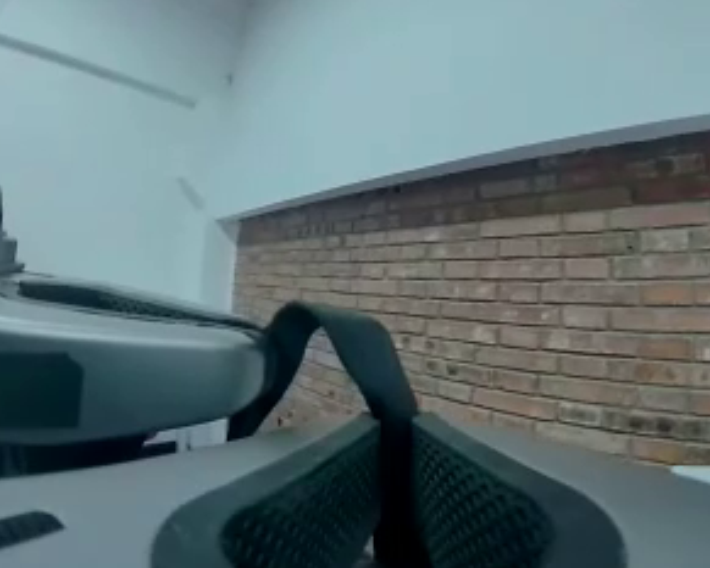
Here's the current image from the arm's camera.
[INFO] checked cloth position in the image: can't see any checked cloth
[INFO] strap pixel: (x=367, y=352)
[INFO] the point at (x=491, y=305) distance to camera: 3ft
